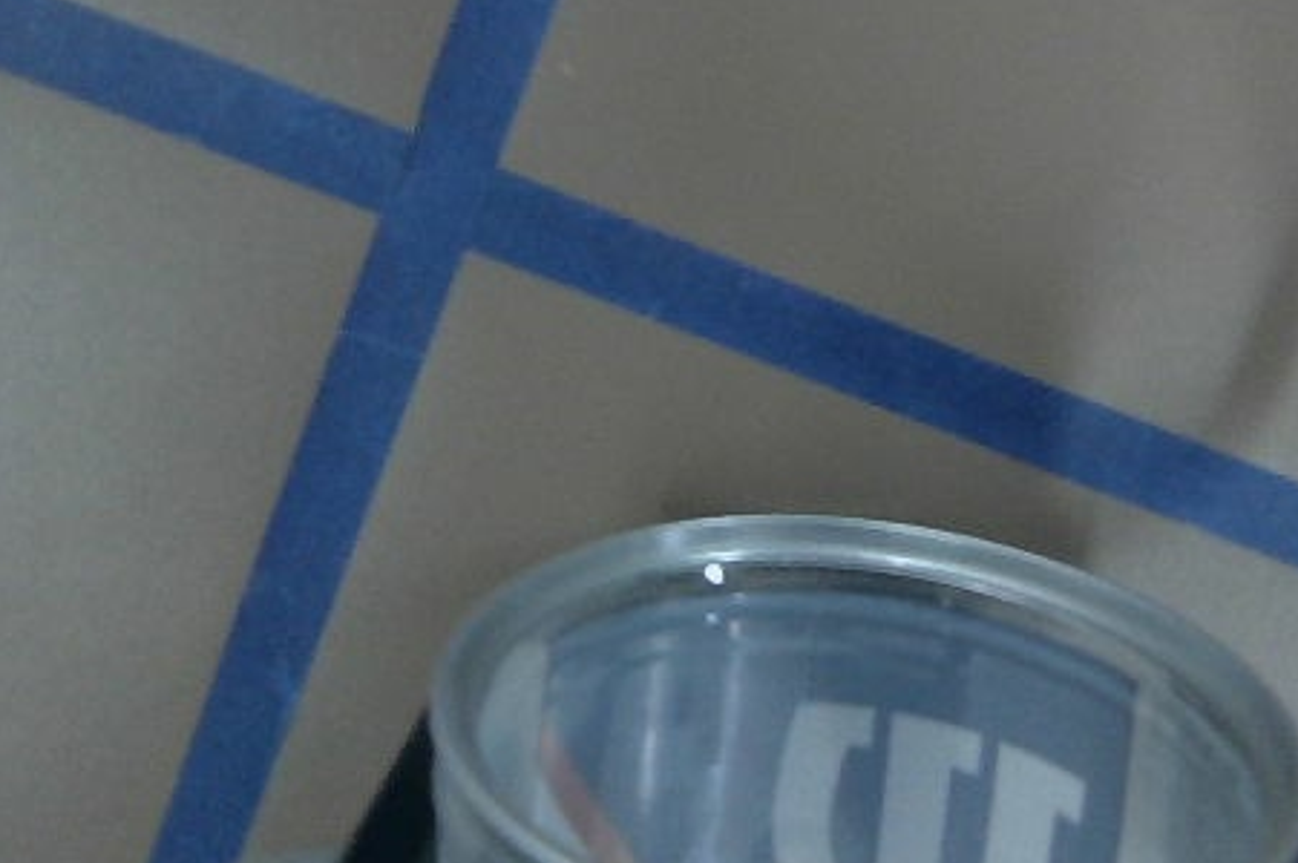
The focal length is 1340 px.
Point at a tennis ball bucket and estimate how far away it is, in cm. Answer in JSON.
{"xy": [787, 723], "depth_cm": 15.8}
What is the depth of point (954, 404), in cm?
15.7
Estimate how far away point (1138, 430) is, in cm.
15.9
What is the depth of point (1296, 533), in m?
0.162
